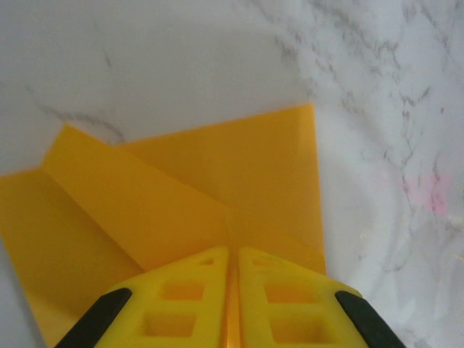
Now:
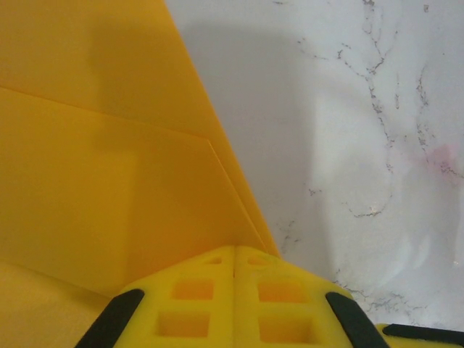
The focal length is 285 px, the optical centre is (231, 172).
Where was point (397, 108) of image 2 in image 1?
[419, 186]
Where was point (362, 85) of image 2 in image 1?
[397, 174]
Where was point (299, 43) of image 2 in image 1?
[361, 152]
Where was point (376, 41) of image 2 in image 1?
[408, 140]
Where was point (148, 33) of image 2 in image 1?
[278, 166]
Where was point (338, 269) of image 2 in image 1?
hidden
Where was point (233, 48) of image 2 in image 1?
[322, 164]
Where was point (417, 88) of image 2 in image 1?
[433, 169]
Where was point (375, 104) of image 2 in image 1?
[405, 186]
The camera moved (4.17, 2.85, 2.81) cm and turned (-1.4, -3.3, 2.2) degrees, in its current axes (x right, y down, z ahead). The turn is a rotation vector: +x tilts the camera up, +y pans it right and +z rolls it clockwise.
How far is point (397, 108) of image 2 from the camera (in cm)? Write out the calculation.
Match in image 1: (419, 186)
Lens distortion: small
With the camera's turn undone = (419, 186) rotated by (1.4, 3.3, -2.2) degrees = (444, 172)
Shift in y = 172 − 108 = 64 px
Pixels from centre = 172 − 172 = 0 px
Depth = (focal length × move down − pixels from centre × move ahead) / shift = (285 × 2.85 − 0 × 2.81) / 64 = (812.25 − 0) / 64 = 812.25 / 64 = 12.7 cm
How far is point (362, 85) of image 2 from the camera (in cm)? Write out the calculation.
Match in image 1: (397, 174)
Lens distortion: small
With the camera's turn undone = (397, 174) rotated by (1.4, 3.3, -2.2) degrees = (420, 160)
Shift in y = 160 − 85 = 75 px
Pixels from centre = 160 − 172 = -12 px
Depth = (focal length × move down − pixels from centre × move ahead) / shift = (285 × 2.85 − (-12) × 2.81) / 75 = (812.25 − (-33.72)) / 75 = 845.97 / 75 = 11.3 cm
